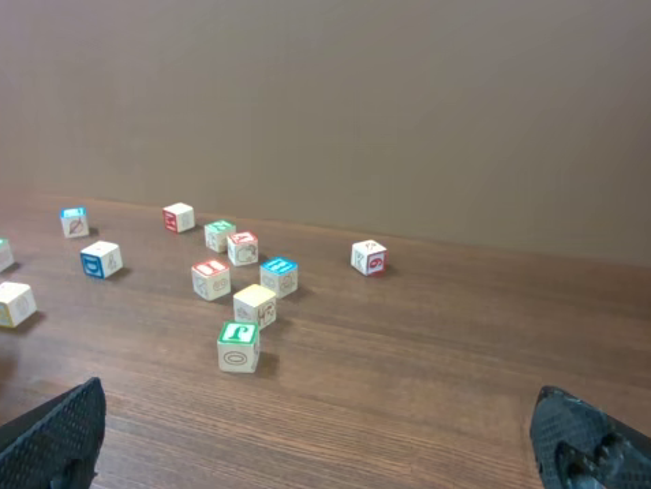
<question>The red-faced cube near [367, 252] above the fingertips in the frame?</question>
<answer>yes</answer>
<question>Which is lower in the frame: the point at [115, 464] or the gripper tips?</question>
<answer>the point at [115, 464]</answer>
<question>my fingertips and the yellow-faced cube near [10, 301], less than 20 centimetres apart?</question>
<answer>no</answer>
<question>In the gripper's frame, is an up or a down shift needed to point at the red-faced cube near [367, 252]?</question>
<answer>down</answer>
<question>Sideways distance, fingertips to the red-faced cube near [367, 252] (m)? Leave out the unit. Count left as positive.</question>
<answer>-0.05</answer>
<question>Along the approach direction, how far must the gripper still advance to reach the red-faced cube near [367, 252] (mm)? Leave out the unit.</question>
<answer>395</answer>
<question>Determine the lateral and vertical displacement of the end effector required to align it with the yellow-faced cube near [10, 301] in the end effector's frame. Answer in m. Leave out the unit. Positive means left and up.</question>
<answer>[0.29, -0.14]</answer>
